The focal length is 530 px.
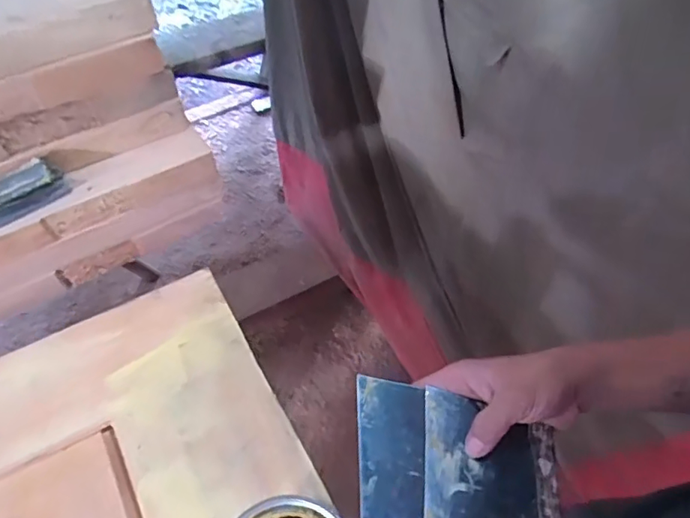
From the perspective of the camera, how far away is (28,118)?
0.577 metres

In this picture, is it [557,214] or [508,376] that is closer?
[508,376]

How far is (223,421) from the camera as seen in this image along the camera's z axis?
562 mm

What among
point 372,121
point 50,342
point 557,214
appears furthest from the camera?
point 372,121

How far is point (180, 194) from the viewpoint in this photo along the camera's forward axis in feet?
2.282

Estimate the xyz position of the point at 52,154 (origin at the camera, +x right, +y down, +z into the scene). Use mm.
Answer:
(-339, -121, 613)

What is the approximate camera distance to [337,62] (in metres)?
1.067

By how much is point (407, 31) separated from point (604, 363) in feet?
2.196

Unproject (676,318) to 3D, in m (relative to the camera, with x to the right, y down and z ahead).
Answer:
(0.460, 0.083, 0.732)

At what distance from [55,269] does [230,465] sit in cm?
34.2

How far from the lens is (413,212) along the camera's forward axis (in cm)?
116.8

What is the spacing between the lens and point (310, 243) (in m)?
1.718

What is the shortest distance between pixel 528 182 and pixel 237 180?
1.272 meters

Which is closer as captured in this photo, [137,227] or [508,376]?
[508,376]

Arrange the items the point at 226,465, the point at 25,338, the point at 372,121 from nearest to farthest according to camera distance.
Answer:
the point at 226,465
the point at 372,121
the point at 25,338

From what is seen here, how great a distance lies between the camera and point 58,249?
0.651 metres

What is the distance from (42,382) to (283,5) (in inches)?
36.17

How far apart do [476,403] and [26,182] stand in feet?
1.726

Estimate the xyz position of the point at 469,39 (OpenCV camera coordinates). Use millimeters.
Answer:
(195, -345, 826)

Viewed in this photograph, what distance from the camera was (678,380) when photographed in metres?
0.386

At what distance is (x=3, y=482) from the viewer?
534 millimetres

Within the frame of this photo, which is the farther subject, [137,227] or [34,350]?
[137,227]

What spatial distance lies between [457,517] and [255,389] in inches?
11.00
